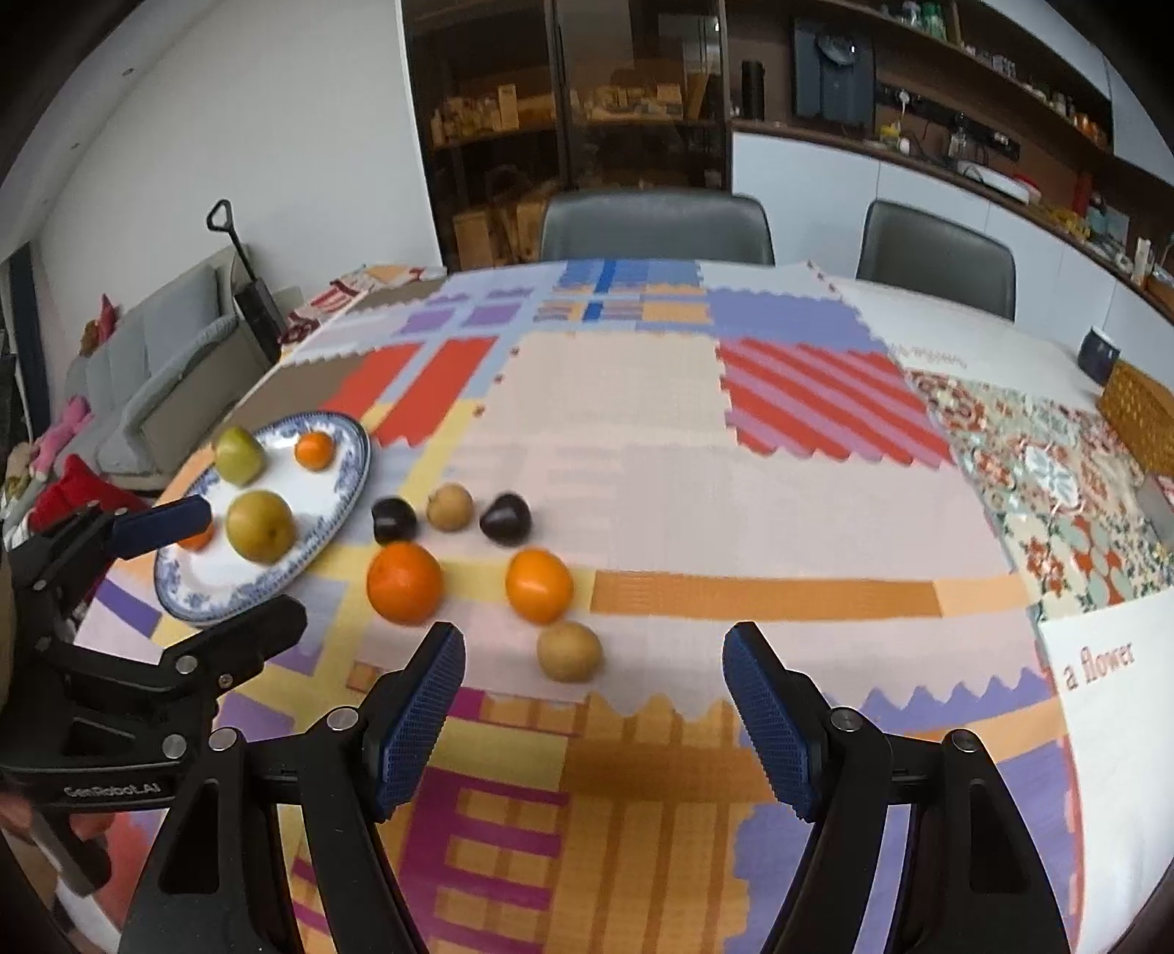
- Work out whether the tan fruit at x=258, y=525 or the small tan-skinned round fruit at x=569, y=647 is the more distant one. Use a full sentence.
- From the camera's viewpoint, the farther of the tan fruit at x=258, y=525 and the small tan-skinned round fruit at x=569, y=647 is the tan fruit.
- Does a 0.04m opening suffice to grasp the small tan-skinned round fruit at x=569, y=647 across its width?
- Yes
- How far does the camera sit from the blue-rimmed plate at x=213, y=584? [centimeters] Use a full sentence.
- The camera is separated from the blue-rimmed plate at x=213, y=584 by 22.9cm.
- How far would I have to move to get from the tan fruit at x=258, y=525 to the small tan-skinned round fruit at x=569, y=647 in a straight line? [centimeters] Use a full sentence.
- The vector from the tan fruit at x=258, y=525 to the small tan-skinned round fruit at x=569, y=647 has a length of 20.2cm.
